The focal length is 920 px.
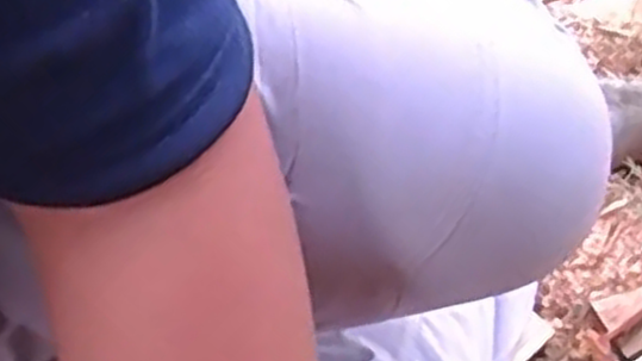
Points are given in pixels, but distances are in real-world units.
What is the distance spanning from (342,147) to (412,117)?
3.0 cm

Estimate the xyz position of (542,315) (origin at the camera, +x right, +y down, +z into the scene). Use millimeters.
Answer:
(199, 121, 816)

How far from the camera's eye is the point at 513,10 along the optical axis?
1.287 feet

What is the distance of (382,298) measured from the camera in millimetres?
401

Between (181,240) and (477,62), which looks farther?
(477,62)

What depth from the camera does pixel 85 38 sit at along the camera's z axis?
0.257m

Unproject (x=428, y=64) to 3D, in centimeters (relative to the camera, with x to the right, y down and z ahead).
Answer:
(4.2, -4.5, 36.0)

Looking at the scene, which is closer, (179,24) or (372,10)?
(179,24)

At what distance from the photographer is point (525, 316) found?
2.541ft

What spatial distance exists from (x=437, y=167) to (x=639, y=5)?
758 mm

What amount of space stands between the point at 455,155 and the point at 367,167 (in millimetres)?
35

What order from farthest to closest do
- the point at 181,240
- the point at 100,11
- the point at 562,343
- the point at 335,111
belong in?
the point at 562,343, the point at 335,111, the point at 181,240, the point at 100,11

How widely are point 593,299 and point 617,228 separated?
0.289ft

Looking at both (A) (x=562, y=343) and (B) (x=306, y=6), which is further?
(A) (x=562, y=343)

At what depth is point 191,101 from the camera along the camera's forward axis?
283 millimetres

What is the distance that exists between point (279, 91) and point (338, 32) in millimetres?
34

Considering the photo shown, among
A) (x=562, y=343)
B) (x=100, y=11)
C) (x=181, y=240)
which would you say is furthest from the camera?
(x=562, y=343)

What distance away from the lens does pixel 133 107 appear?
0.274 metres

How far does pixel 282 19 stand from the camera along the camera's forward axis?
1.185 ft

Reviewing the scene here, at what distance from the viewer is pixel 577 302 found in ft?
2.666

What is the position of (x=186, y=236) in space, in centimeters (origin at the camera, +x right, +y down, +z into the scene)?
(-4.2, 1.7, 29.0)

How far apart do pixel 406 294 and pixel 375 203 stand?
0.056 metres

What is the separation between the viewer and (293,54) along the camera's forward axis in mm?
356
